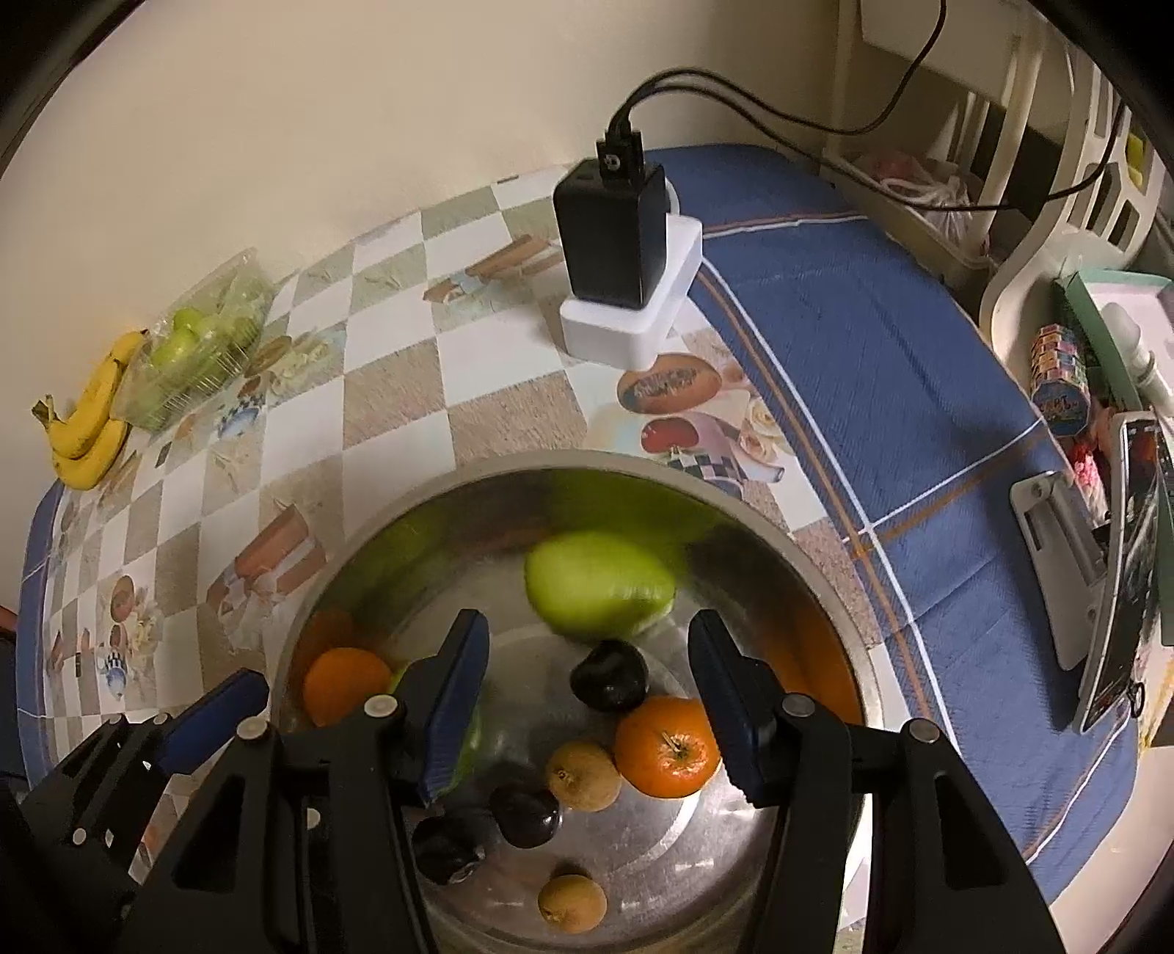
Q: If the blue cloth at [880, 352] must leave the photo by the nearest side, which way does it travel, right or left? Return JSON.
A: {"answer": "right"}
Q: If a grasp were aimed at the exact centre of this view, on which side of the gripper would the blue cloth at [880, 352] be, right or left? Return JSON.
A: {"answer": "right"}
Q: If a printer prints this photo starting from its bottom edge, which of the white block at [613, 330] or the blurred green mango gets printed first? Return JSON.
A: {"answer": "the blurred green mango"}
Q: Sweeping your gaze up the frame from its lower edge, which would you notice first, the white block at [613, 330] or the blurred green mango? Return JSON.
A: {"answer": "the blurred green mango"}
